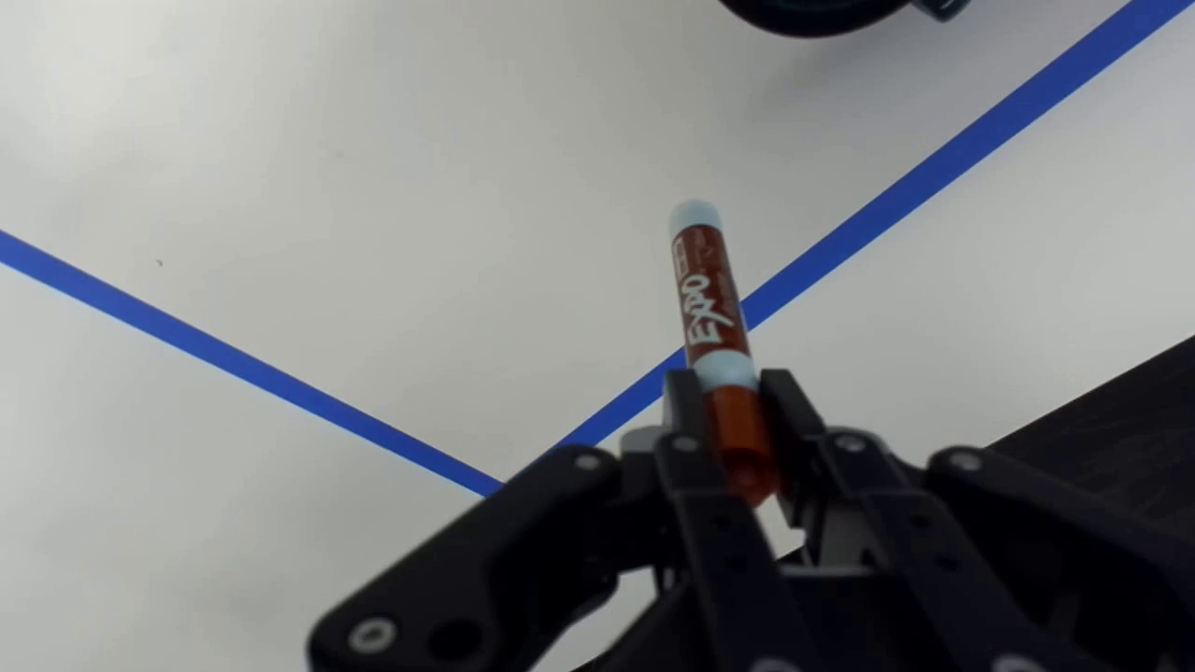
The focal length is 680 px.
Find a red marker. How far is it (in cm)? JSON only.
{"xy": [706, 289], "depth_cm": 19.6}
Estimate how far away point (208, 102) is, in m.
0.337
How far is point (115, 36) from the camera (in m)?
0.315
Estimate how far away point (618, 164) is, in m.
0.367
